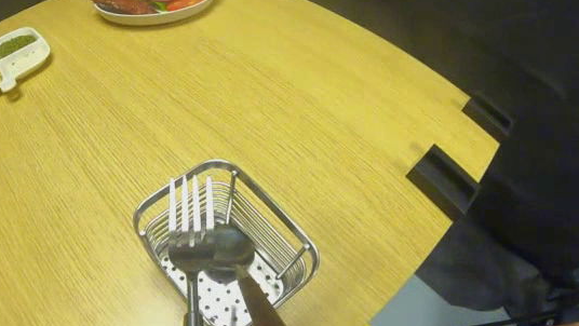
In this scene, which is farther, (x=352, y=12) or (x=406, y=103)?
(x=352, y=12)

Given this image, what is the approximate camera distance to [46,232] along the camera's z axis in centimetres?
24.7

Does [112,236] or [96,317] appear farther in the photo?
[112,236]

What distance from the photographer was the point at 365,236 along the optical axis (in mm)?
292

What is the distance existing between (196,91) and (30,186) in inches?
8.44

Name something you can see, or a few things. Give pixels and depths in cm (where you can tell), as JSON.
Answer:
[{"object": "table", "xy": [61, 167], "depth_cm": 29.1}, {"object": "wire cutlery holder", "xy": [267, 229]}]

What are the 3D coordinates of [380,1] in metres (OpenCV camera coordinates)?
(0.217, -0.394, 0.648)

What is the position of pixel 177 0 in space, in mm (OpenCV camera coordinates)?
(-161, -315, 495)

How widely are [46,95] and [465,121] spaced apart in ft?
1.755

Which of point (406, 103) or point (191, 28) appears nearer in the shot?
point (406, 103)

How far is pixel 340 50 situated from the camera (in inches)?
18.39

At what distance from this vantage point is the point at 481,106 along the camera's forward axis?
16.17 inches

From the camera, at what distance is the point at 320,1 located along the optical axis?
0.747m

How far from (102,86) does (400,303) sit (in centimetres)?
103.2

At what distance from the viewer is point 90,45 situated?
1.393 feet

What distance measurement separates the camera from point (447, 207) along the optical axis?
31.2cm

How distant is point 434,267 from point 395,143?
0.856 m

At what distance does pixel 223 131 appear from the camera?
0.343 meters
